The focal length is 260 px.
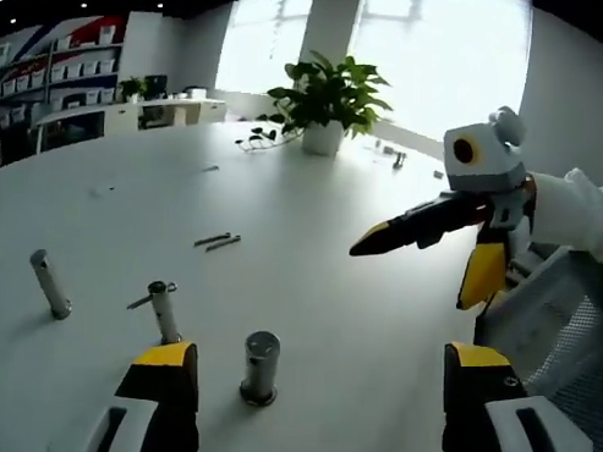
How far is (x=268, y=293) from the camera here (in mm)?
257

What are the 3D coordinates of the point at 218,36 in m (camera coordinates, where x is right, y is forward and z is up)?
(-1.464, 3.390, 3.243)

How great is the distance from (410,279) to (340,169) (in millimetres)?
489

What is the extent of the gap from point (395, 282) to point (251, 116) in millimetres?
3639

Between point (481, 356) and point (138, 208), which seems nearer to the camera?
point (481, 356)

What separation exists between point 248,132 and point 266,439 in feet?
3.488

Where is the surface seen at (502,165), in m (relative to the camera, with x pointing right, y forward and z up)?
(0.167, 0.166, 0.053)

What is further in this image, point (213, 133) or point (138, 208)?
point (213, 133)

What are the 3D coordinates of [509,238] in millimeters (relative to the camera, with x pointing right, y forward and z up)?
(135, 130, -7)

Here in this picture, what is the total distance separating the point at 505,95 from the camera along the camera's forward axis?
5.068ft

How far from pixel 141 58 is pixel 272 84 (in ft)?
10.079

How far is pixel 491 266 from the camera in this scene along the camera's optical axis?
11.9cm

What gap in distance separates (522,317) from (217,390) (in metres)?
0.320

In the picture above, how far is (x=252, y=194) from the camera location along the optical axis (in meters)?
0.466

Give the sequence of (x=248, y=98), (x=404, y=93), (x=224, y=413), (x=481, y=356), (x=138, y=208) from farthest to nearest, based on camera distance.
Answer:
(x=248, y=98)
(x=404, y=93)
(x=138, y=208)
(x=224, y=413)
(x=481, y=356)

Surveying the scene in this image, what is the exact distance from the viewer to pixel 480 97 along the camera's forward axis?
1718 millimetres

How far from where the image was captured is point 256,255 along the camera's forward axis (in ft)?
1.011

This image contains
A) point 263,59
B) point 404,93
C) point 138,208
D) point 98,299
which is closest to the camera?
point 98,299

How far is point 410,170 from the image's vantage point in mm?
1020

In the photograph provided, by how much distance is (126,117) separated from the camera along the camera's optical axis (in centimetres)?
212.6

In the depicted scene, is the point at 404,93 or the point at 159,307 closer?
the point at 159,307

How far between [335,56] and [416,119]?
1.098 m

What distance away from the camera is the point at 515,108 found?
152.0cm
